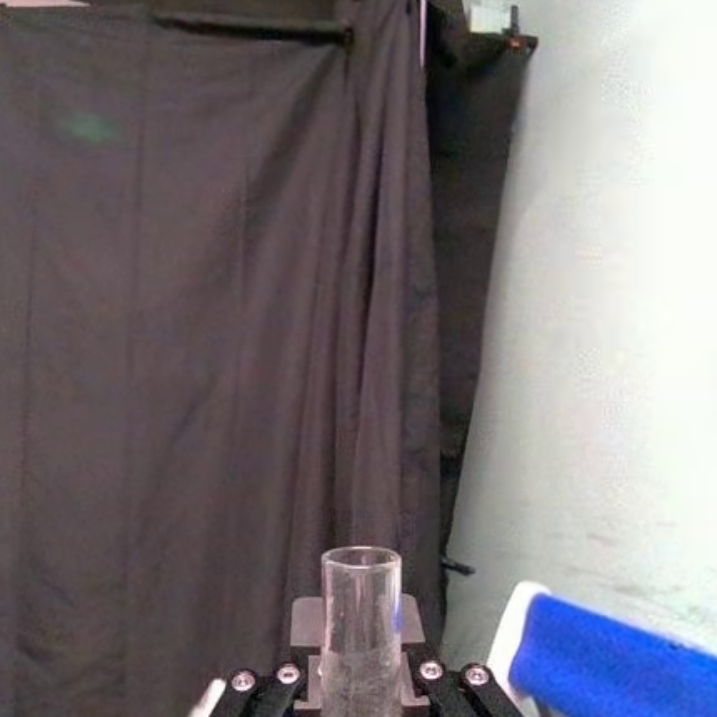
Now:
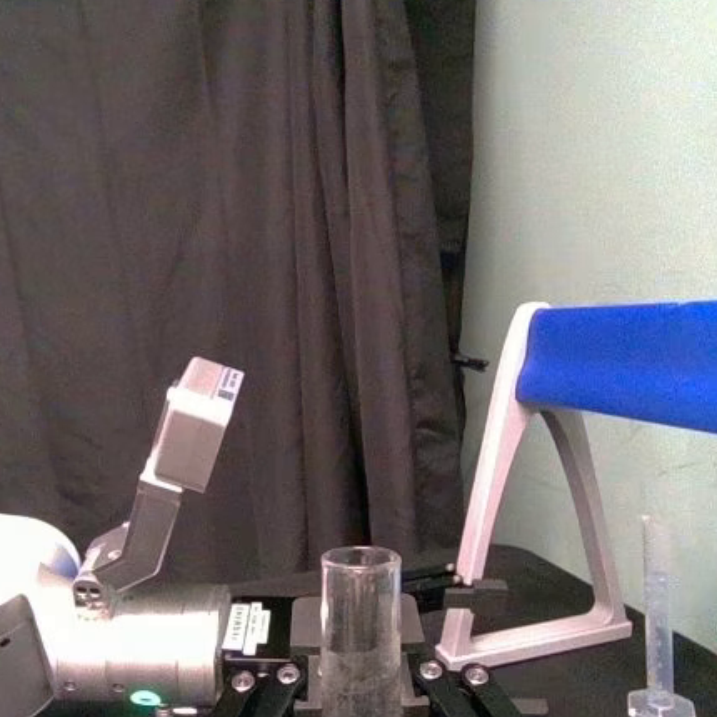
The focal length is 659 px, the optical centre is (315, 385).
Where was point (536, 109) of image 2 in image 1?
[542, 339]
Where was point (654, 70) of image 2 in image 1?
[653, 336]
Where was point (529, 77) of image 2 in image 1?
[538, 310]
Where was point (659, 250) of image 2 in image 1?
[650, 501]
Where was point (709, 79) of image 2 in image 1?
[703, 357]
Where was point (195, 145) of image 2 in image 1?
[221, 321]
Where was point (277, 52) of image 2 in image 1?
[311, 253]
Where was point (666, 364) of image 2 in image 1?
[663, 704]
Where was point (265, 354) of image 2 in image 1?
[258, 533]
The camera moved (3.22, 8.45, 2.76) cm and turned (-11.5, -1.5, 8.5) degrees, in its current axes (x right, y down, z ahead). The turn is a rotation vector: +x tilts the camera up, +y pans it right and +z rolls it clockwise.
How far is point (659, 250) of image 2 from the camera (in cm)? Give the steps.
In image 1: (650, 501)
Lens distortion: small
With the camera's turn undone = (650, 501) rotated by (11.5, 1.5, -8.5) degrees = (673, 317)
Parallax in y = 317 − 250 = 67 px
Pixels from centre = 317 − 385 = -68 px
Depth = (focal length × move down − pixels from centre × move ahead) / parallax = (659 × 8.45 − (-68) × 2.76) / 67 = (5568.55 − (-187.68)) / 67 = 5756.23 / 67 = 85.9 cm
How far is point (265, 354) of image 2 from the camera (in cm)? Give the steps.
In image 1: (258, 533)
Lens distortion: small
With the camera's turn undone = (258, 533) rotated by (11.5, 1.5, -8.5) degrees = (289, 404)
Parallax in y = 404 − 354 = 50 px
Pixels from centre = 404 − 385 = 19 px
Depth = (focal length × move down − pixels from centre × move ahead) / parallax = (659 × 8.45 − 19 × 2.76) / 50 = (5568.55 − 52.44) / 50 = 5516.11 / 50 = 110.3 cm
